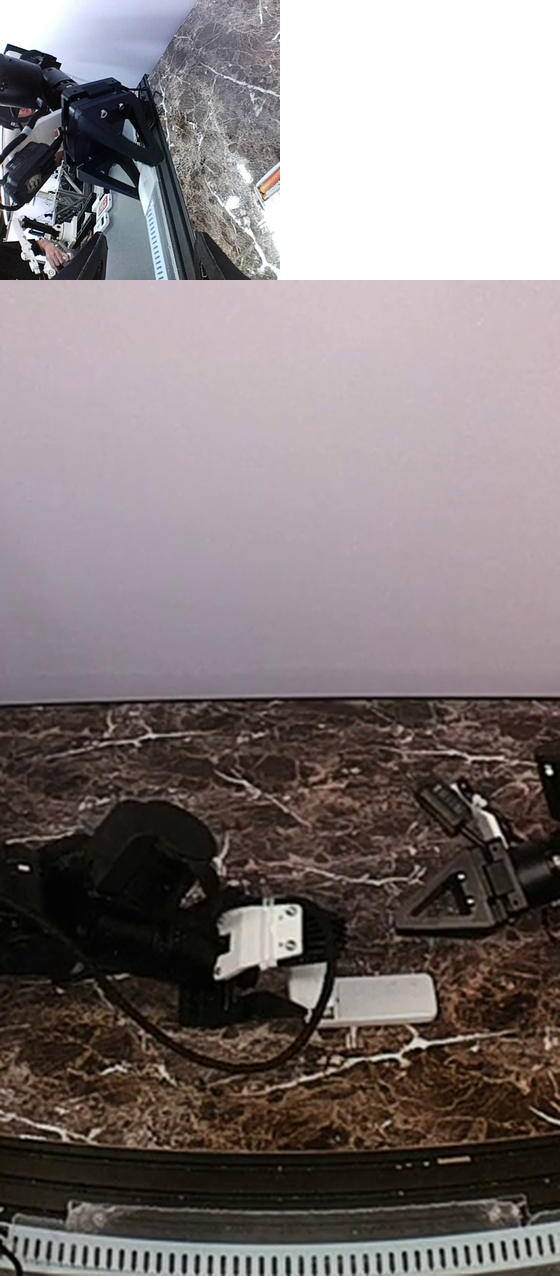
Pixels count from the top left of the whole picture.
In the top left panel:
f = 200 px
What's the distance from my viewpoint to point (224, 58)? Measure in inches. 13.5
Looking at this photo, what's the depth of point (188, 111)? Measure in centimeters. 40.8
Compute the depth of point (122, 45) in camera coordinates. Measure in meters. 0.658
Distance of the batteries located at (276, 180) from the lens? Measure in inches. 7.2
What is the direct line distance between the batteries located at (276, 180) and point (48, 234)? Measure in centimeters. 106.8
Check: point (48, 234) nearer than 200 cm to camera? yep
